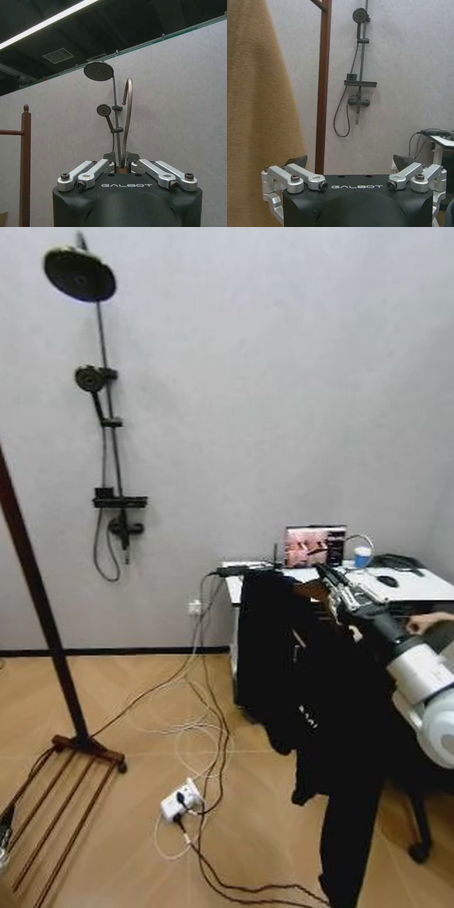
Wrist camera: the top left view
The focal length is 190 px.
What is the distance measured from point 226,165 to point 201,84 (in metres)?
0.593

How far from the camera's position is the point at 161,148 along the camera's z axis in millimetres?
1427

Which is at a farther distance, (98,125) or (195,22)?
(195,22)

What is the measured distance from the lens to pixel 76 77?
1956 mm

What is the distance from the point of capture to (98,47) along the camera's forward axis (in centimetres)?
428.8

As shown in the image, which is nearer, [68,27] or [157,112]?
[157,112]

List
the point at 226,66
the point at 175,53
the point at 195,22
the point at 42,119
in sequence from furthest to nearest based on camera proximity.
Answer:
1. the point at 195,22
2. the point at 42,119
3. the point at 175,53
4. the point at 226,66

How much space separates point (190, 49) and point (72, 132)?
1286 millimetres

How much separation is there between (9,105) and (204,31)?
2.328 metres

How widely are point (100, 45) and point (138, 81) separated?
9.807 ft

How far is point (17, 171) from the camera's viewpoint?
6.533 feet

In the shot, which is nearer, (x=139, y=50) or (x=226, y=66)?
(x=226, y=66)

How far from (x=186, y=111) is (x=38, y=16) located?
10.503ft

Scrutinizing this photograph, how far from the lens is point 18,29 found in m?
3.539

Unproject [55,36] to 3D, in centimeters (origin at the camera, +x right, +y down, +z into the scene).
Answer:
(-119.1, -159.2, 378.6)

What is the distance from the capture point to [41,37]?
3.804 m

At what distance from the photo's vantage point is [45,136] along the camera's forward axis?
199.9 cm

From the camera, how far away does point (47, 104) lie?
208.0 centimetres

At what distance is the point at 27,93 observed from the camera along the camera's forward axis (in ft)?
7.449

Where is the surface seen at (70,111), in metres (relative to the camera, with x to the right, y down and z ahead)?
(-0.441, -0.017, 1.905)

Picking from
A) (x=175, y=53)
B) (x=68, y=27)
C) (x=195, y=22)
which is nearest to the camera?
(x=175, y=53)

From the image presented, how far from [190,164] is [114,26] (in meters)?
3.702

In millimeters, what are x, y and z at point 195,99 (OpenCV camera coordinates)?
(610, -101, 1387)
